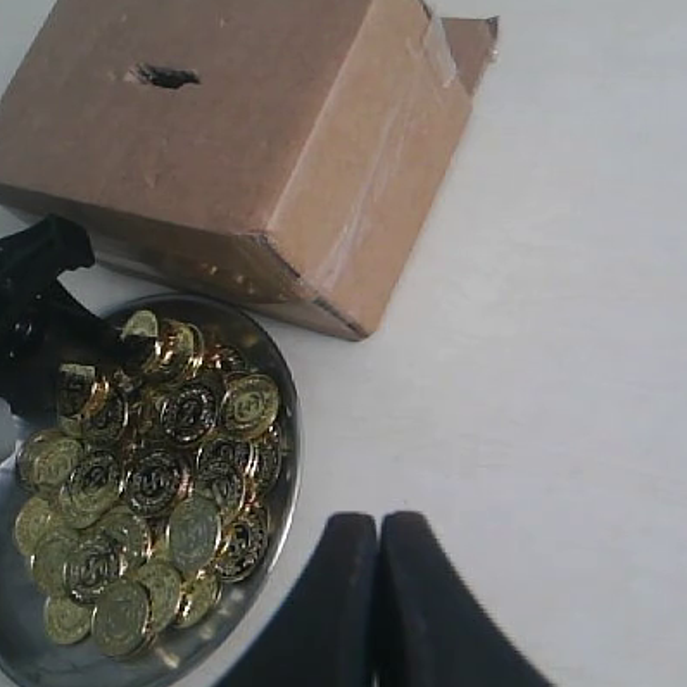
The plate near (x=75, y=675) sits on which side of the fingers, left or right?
left
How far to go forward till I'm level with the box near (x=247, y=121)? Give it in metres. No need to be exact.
0.26 m
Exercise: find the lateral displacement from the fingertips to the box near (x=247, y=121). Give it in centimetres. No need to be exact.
left: 5 cm
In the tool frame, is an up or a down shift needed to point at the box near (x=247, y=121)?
up
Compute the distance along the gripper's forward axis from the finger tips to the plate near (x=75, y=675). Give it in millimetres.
225 mm
